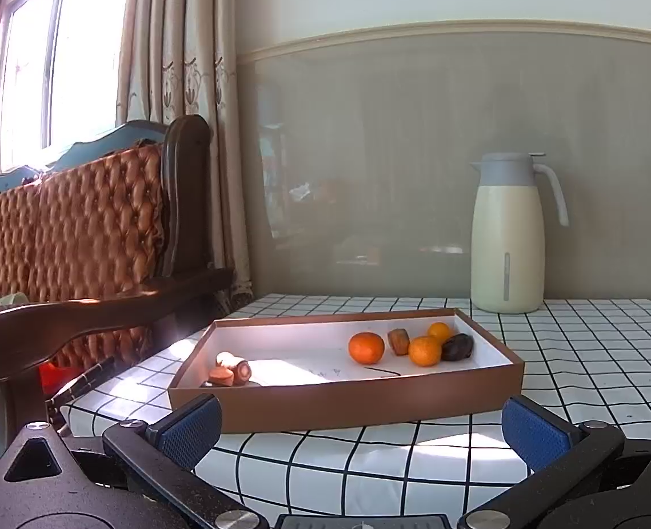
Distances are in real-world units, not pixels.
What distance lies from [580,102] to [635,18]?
0.281 metres

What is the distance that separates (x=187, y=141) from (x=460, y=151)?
558mm

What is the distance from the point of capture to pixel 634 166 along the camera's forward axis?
0.682 m

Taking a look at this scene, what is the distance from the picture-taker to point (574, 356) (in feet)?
1.566

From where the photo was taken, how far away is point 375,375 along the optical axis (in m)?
0.476

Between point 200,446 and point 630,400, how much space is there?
1.390ft

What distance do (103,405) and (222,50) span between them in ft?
2.615

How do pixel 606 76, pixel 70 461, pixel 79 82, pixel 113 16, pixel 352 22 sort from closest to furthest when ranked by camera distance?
pixel 70 461 < pixel 606 76 < pixel 352 22 < pixel 113 16 < pixel 79 82

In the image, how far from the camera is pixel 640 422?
295mm

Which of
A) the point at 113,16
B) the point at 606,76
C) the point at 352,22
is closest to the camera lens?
the point at 606,76

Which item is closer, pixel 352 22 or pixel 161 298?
pixel 161 298

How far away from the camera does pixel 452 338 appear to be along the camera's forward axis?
1.674ft

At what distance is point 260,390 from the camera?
1.172ft

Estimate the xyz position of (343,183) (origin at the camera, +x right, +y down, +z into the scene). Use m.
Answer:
(0.037, -0.171, 0.893)

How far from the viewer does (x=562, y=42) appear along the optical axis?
69.5cm

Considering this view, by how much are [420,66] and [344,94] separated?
0.565ft

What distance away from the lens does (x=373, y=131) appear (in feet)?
2.809

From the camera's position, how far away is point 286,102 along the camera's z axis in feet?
2.984

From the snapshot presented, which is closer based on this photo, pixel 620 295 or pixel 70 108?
pixel 620 295

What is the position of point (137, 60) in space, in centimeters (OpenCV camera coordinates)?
(-47.9, -51.5, 91.3)

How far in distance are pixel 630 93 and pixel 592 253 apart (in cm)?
35.4

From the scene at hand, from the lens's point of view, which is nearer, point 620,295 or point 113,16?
point 620,295

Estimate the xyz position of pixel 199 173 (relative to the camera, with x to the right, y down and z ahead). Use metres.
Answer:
(-0.274, -0.198, 0.890)
